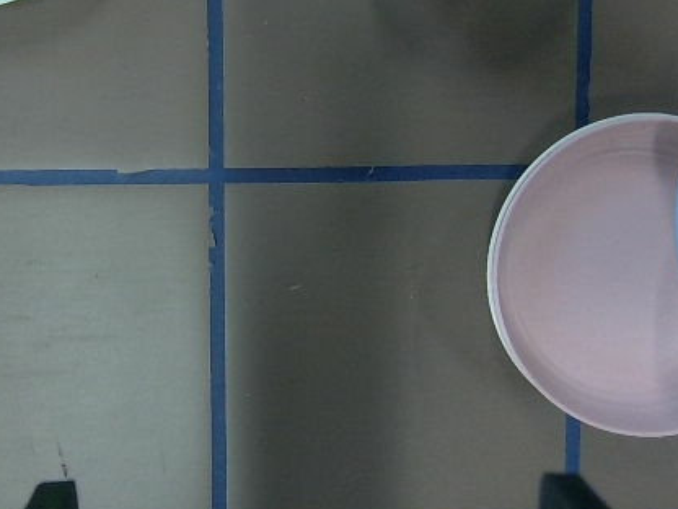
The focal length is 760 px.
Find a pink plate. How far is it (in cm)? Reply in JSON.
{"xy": [597, 318], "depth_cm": 50.5}
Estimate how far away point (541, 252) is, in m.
0.498
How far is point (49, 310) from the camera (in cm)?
50.5
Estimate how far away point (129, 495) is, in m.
0.520
